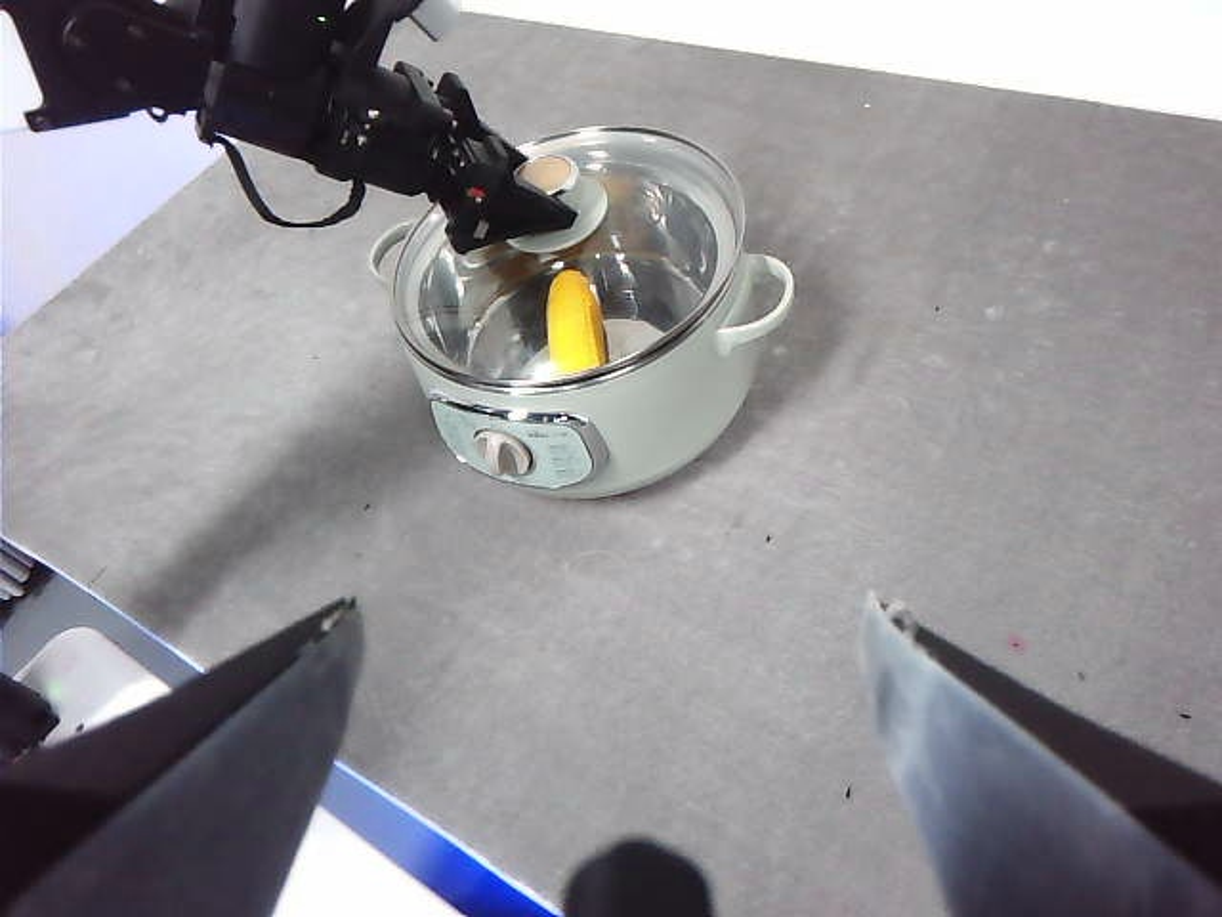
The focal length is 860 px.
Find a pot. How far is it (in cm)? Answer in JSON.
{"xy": [451, 329], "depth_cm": 61.2}
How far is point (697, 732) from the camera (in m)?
0.505
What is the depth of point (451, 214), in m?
0.535
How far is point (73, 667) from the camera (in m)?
0.603
